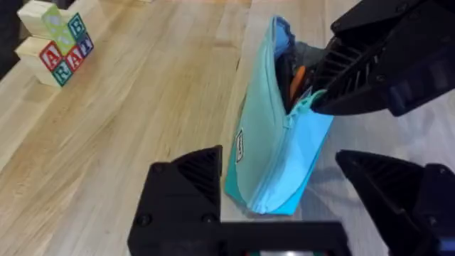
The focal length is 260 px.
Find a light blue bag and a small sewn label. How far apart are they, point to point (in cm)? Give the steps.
Light blue bag: pixel (279, 139), depth: about 21.2 cm
Small sewn label: pixel (239, 138), depth: about 27.1 cm
Offset in the image plane: about 3.0 cm
Depth offset = 27.1 - 21.2 = 5.9 cm
Total distance = sqrt(offset in the image plane^2 + depth offset^2) = sqrt(3.0^2 + 5.9^2) = 6.6 cm
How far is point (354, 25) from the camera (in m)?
0.194
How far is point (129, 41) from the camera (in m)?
0.416
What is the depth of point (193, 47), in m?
0.412
